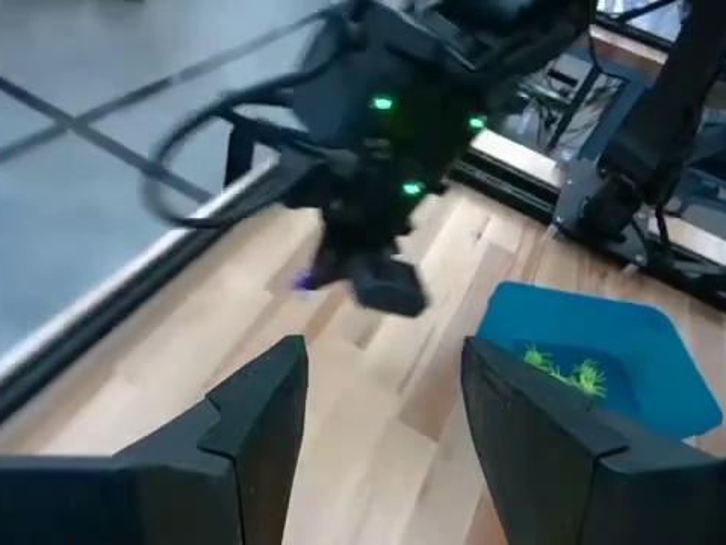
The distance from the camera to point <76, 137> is 75 inches.
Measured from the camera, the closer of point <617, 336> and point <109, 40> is point <617, 336>.
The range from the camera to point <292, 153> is 13 inches.
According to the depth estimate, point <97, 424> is 13 inches from the camera.
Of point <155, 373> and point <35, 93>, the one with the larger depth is point <35, 93>.
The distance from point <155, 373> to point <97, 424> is 2 inches.
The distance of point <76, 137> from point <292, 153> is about 78 inches.
